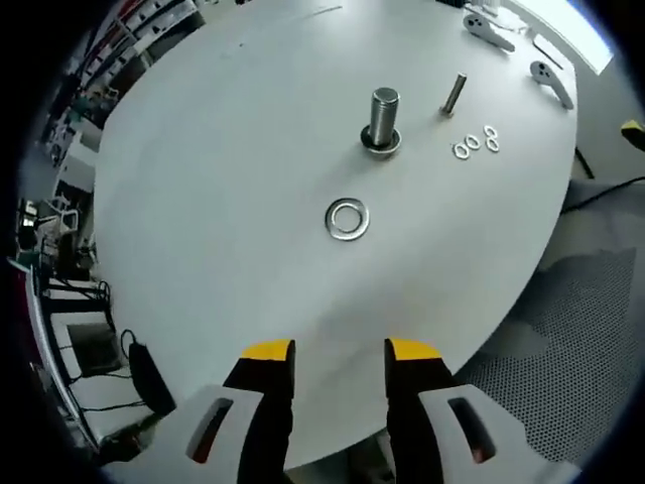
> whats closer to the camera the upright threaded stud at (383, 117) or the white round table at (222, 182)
upright threaded stud
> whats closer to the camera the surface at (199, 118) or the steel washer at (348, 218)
steel washer at (348, 218)
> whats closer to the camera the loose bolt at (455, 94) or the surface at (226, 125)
loose bolt at (455, 94)
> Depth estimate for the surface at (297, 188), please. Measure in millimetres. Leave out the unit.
185
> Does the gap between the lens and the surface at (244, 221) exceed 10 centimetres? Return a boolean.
True
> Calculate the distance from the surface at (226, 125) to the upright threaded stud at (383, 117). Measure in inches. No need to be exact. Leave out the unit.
8
